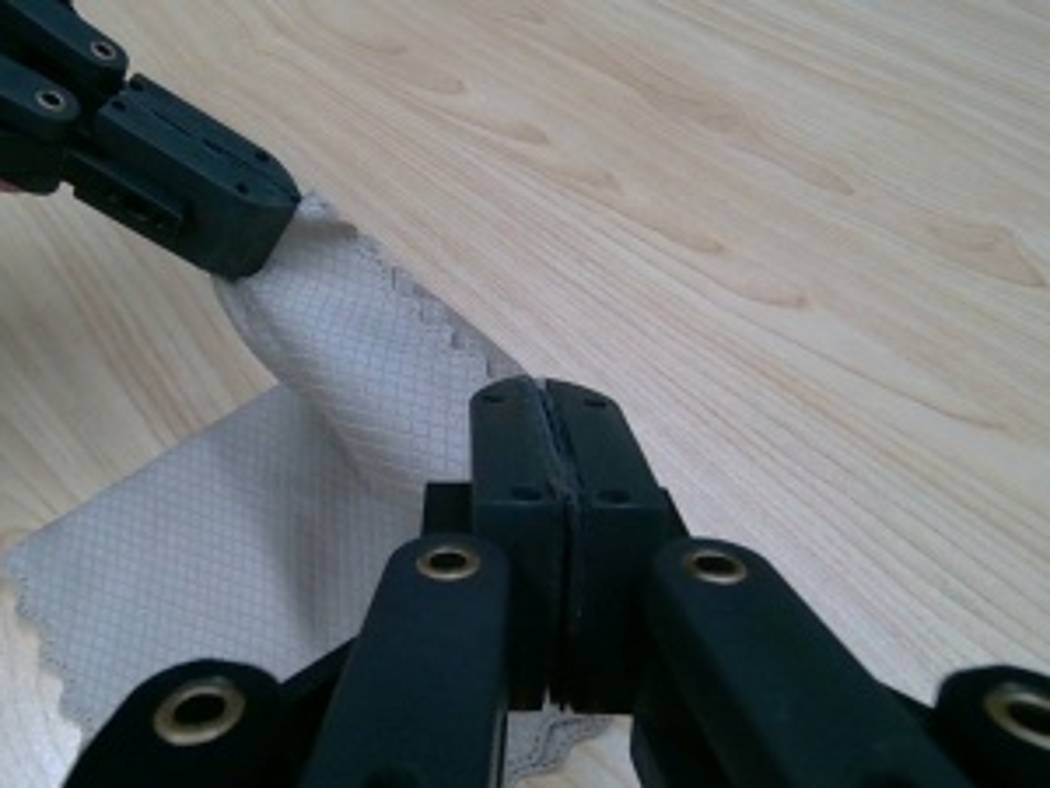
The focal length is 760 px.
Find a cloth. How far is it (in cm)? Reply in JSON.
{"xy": [215, 562], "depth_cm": 19.6}
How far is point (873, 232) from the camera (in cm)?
25.8
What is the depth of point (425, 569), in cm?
6.5
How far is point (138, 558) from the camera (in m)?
0.197
